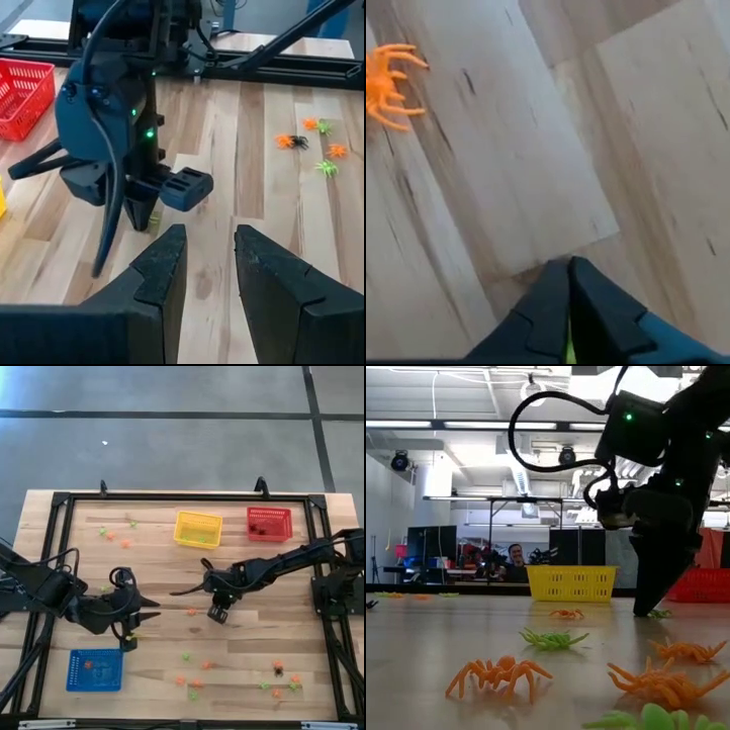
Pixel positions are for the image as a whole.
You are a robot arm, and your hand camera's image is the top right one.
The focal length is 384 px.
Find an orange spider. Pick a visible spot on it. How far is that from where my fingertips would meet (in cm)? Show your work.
Where the fingertips would meet: pixel (574, 278), depth ≈ 10.9 cm
Orange spider: pixel (376, 84), depth ≈ 9.2 cm
Ahead = object depth − fingertip depth = 9.2 − 10.9 = -1.7 cm
Right of the fingertips ≈ -5.0 cm
Down from the fingertips ≈ -5.0 cm
Straight-line distance = √(ahead² + right² + down²) = √((-1.7)² + (-5.0)² + (-5.0)²) = 7.3 cm
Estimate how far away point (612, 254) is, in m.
0.089
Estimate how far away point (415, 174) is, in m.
0.094
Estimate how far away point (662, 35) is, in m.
0.081
